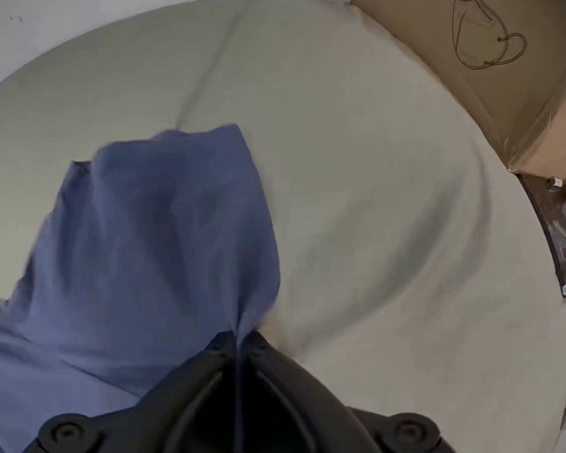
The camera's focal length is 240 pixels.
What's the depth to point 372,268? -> Maybe 5.6 inches.
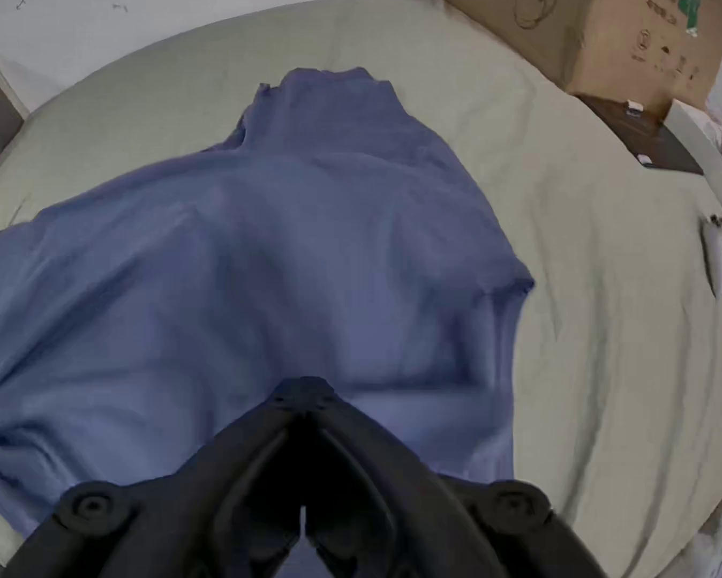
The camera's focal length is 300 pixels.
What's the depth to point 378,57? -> Maybe 14.2 inches.
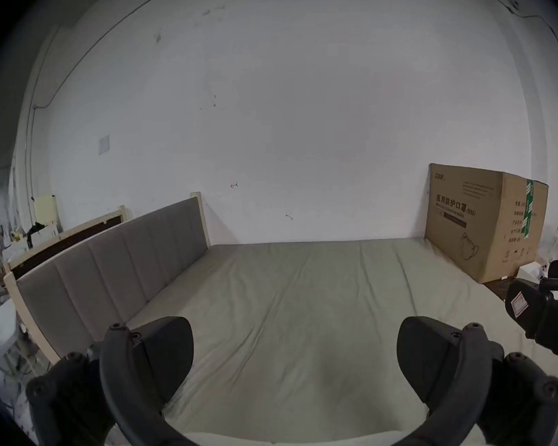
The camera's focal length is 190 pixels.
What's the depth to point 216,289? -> Maybe 30.8 inches.
